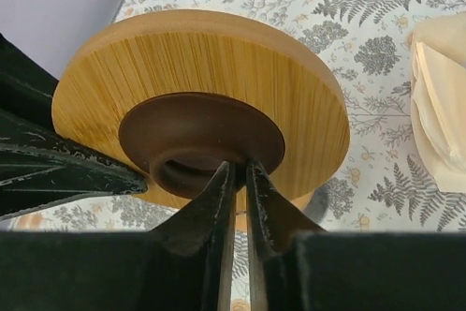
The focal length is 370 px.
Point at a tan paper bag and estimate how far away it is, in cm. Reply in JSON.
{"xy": [448, 103], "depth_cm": 35.9}
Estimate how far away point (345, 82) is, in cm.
51.0
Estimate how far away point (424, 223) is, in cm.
40.7
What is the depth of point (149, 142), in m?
0.14
